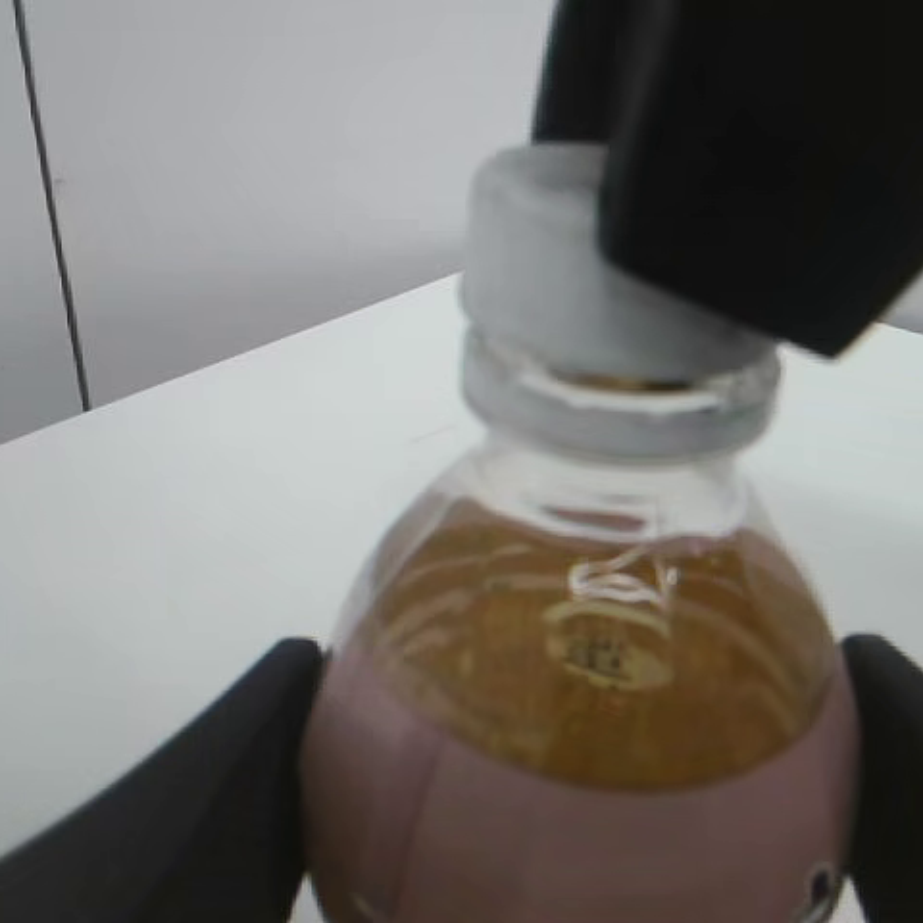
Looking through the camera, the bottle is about 9 cm away.
